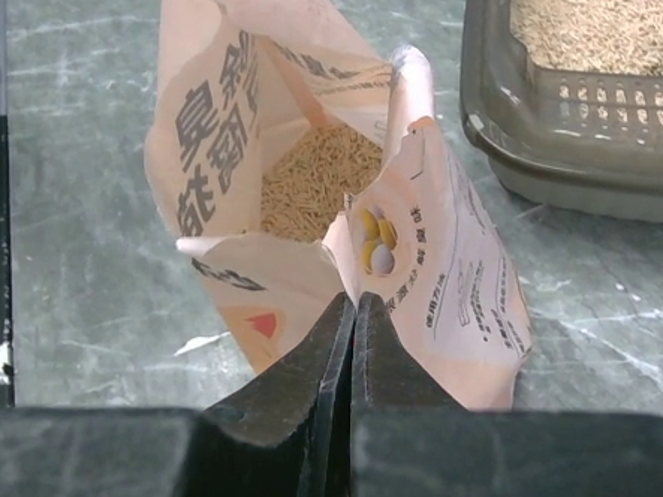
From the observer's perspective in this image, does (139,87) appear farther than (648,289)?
Yes

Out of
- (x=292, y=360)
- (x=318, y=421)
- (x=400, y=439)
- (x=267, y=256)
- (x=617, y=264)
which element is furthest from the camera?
(x=617, y=264)

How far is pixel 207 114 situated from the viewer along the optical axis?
0.17 metres

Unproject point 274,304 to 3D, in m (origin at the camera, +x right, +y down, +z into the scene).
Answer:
(-0.017, 0.017, 0.176)

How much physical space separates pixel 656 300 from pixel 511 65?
15.7 cm

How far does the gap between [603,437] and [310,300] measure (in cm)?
13.8

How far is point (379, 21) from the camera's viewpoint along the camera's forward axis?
488 millimetres

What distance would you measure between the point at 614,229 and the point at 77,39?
0.49 metres

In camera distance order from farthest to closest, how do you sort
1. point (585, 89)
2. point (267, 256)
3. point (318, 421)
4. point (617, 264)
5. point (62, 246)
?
point (62, 246)
point (617, 264)
point (585, 89)
point (267, 256)
point (318, 421)

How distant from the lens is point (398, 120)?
0.538 feet

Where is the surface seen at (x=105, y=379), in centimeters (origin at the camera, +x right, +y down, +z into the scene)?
(-13.6, 7.9, 36.8)

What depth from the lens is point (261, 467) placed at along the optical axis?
4.6 cm

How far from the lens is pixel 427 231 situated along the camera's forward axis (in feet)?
0.55

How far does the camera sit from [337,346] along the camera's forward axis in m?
0.11

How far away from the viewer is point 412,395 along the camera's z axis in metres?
0.08

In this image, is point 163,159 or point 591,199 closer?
point 163,159

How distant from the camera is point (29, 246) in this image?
0.44 meters

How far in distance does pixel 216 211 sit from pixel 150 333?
22.2 centimetres

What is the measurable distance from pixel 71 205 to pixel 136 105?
0.332ft

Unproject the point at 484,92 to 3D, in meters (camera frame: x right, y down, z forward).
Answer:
(0.087, -0.089, 0.328)

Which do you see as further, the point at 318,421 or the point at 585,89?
the point at 585,89

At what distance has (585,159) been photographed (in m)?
0.30

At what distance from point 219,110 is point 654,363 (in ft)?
0.87
